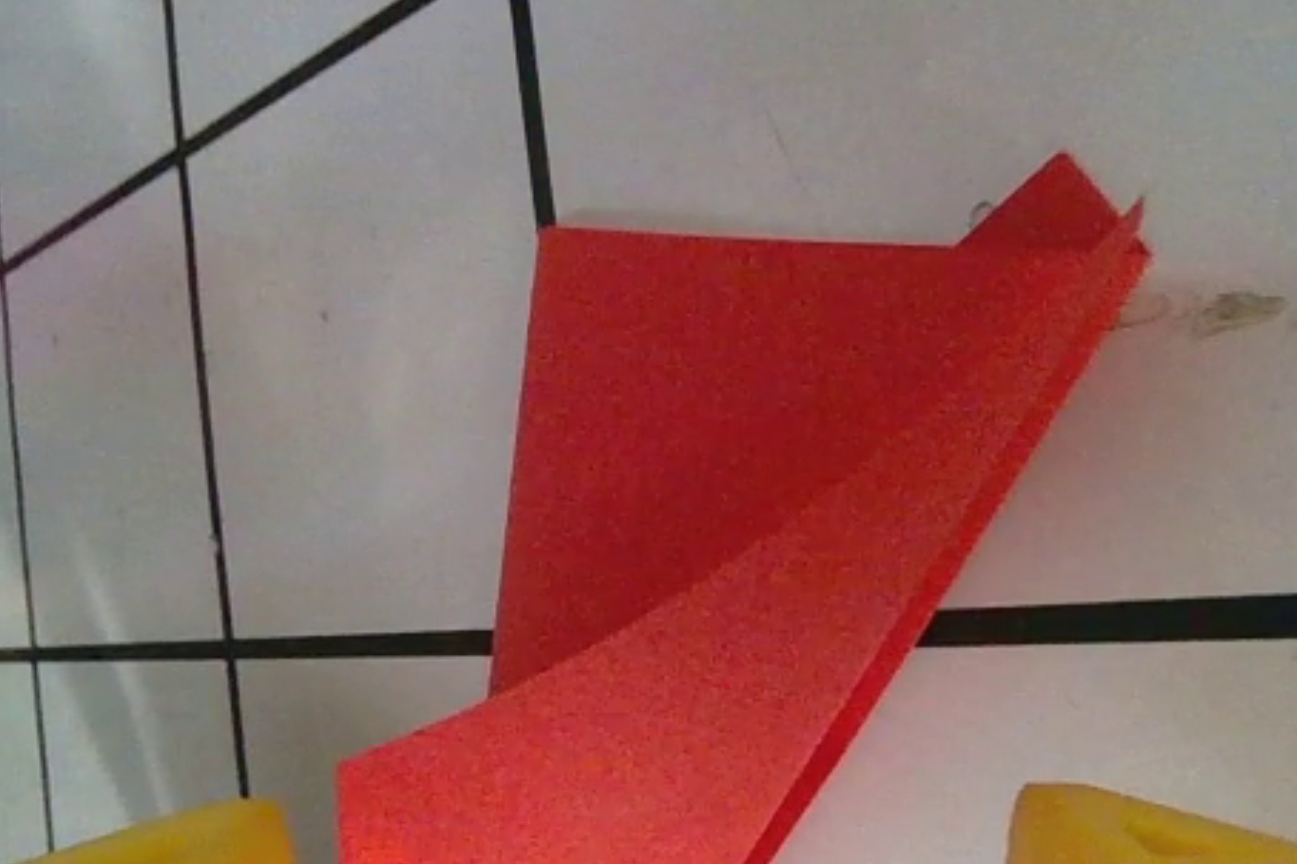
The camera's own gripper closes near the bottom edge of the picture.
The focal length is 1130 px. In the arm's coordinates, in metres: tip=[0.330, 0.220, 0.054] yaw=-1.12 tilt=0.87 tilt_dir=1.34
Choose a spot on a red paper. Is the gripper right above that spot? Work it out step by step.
Red paper: pixel (773, 432)
Spot straight below the gripper: (898, 755)
Gap right in the image ≈ -0.013 m
Gap up in the image ≈ 0.037 m
Image right, in the arm's axes = (cos(yaw), sin(yaw)) = (cos(-1.12), sin(-1.12)) = (0.436, -0.900)
Image up, in the arm's axes = (-sin(yaw), cos(yaw)) = (0.900, 0.436)
Move = gap right · image right + gap up · image up = -0.013 · (0.436, -0.900) + 0.037 · (0.900, 0.436) = (0.028, 0.028) m
New position = tip + move = (0.330, 0.220) + (0.028, 0.028) = (0.358, 0.248) m
Length of the move = √(0.028² + 0.028²) = 0.040 m
Lined up (within 0.02 m)? 0.040 ≥ 0.02, so no
